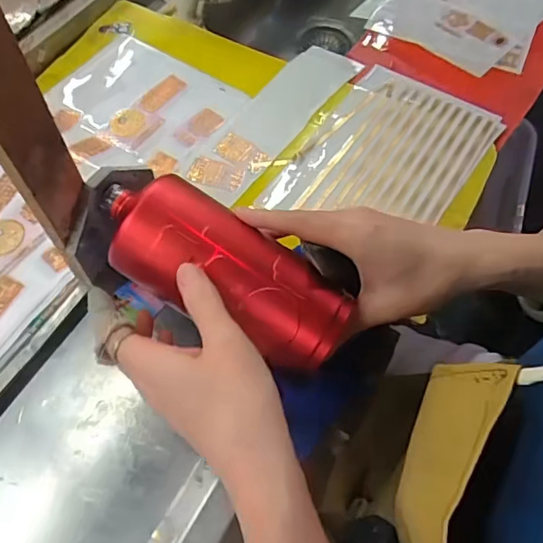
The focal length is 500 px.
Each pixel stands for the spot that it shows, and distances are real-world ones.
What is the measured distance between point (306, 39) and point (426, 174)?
0.390 metres

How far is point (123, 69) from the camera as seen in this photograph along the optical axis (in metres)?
0.601

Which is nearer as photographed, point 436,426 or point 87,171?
point 436,426

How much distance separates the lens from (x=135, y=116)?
0.554 metres

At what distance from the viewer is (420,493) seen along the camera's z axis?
0.276 metres

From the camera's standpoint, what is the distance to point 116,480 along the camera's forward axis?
0.391m

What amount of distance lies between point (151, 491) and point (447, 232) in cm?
29.1

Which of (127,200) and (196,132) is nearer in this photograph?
(127,200)

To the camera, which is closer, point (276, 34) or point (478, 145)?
point (478, 145)

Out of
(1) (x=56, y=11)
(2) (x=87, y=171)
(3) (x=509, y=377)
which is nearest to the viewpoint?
(3) (x=509, y=377)

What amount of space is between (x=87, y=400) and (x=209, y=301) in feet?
0.622

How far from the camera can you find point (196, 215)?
353mm

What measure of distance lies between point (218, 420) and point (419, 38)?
588 millimetres

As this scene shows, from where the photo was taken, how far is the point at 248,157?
0.534 metres

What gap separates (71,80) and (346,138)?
0.349 metres

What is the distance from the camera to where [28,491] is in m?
0.384

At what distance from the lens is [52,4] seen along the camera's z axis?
600 millimetres

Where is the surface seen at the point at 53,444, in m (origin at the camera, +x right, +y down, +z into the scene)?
(-0.177, 0.137, 0.399)

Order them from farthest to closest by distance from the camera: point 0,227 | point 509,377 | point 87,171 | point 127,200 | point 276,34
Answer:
point 276,34 → point 87,171 → point 0,227 → point 127,200 → point 509,377

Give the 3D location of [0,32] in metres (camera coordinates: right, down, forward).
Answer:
(-0.138, -0.122, 0.231)

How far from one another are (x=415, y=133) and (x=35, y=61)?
0.466m

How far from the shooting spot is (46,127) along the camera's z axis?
0.294 metres

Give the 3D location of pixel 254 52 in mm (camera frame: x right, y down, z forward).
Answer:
(-24, -280, 607)
